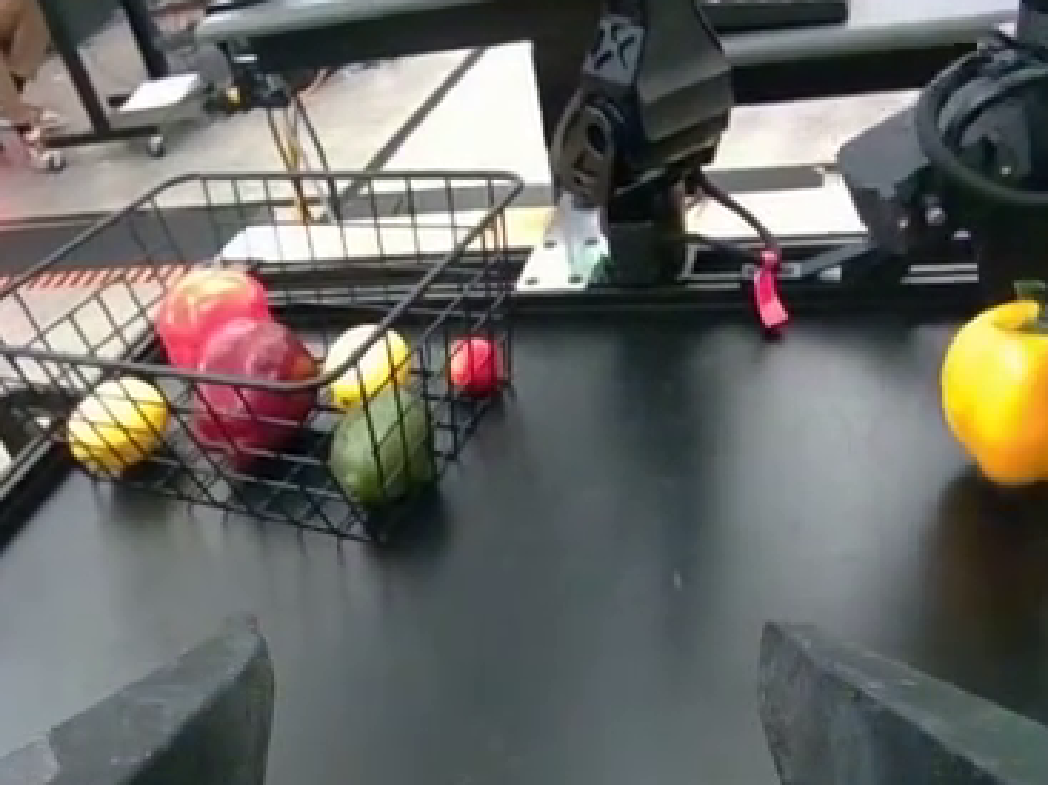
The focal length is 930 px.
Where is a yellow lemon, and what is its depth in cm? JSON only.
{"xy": [121, 418], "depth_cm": 58.5}
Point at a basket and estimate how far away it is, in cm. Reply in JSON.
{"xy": [375, 249], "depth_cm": 75.0}
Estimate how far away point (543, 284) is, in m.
0.63
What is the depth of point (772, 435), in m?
0.49
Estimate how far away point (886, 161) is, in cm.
34.9
